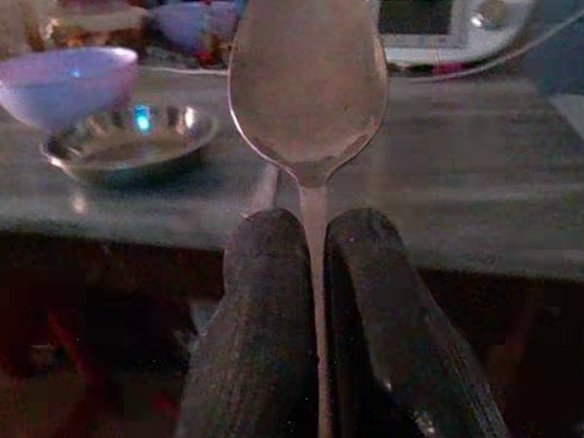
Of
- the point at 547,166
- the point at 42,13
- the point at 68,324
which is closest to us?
the point at 547,166

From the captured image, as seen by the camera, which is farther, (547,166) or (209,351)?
(547,166)

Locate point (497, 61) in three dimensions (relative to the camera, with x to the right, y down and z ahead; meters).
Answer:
(0.260, -0.200, 0.611)

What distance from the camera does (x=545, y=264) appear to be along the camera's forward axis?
0.977 feet

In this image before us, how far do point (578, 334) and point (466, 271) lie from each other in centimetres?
8.6

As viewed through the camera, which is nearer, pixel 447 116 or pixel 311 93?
pixel 311 93

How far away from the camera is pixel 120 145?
1.416 feet

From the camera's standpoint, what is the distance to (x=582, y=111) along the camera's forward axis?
509 mm

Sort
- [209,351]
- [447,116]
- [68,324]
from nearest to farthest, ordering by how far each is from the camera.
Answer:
[209,351]
[447,116]
[68,324]

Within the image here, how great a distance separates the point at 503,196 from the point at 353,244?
0.297 metres

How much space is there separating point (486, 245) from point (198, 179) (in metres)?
0.213

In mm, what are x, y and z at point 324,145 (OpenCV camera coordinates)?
(8, -20, 127)

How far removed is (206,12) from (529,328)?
659 mm

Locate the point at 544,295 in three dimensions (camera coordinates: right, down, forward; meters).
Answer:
(0.155, 0.047, 0.303)

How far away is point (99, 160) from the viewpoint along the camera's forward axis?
40.9 cm

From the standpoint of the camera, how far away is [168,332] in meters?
1.031

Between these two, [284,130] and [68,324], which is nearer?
[284,130]

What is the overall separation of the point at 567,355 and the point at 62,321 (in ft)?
2.621

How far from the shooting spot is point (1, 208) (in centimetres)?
36.1

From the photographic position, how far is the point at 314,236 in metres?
0.107

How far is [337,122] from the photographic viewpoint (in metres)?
0.127

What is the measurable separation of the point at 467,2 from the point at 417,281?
633mm

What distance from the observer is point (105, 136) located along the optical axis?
1.427 ft
